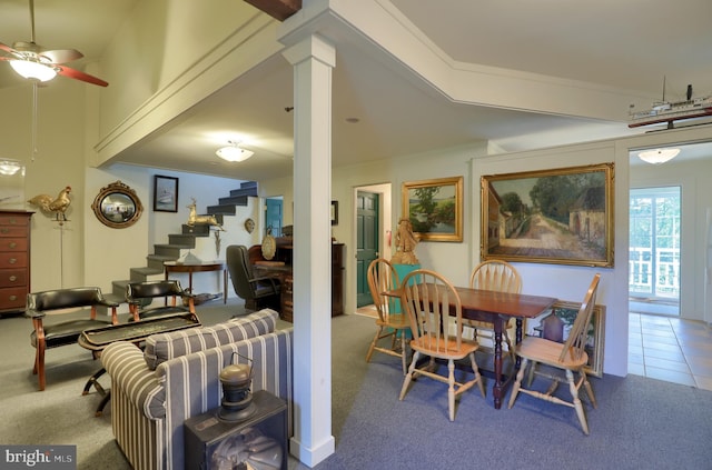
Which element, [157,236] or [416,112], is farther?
[157,236]

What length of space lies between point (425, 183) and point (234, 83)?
275 cm

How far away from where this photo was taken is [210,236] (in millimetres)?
6148

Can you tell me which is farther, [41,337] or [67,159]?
[67,159]

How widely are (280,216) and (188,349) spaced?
5.97 m

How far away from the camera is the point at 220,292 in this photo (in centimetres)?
640

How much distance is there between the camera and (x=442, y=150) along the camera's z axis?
4273 mm

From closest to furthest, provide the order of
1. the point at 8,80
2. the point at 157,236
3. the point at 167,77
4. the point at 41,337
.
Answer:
the point at 41,337 < the point at 167,77 < the point at 8,80 < the point at 157,236

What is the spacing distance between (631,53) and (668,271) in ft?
16.9

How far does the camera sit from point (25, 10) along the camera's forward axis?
3721mm

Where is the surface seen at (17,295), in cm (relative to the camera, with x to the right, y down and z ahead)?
(-495, 88, 479)

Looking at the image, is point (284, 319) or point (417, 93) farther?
point (284, 319)

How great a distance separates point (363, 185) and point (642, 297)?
18.0ft

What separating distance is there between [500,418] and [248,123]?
341 centimetres

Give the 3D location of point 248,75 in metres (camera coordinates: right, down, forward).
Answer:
(-0.74, -1.10, 2.25)

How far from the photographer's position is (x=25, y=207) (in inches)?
197

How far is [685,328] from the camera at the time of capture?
4.41m

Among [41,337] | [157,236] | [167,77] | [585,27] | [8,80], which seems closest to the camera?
[585,27]

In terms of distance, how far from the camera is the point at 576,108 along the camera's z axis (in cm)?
301

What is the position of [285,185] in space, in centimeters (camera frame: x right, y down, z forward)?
(-138, -98, 642)

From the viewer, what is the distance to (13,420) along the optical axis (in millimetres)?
2248

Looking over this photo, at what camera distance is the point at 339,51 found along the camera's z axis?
6.50ft

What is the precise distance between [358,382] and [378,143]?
271 centimetres
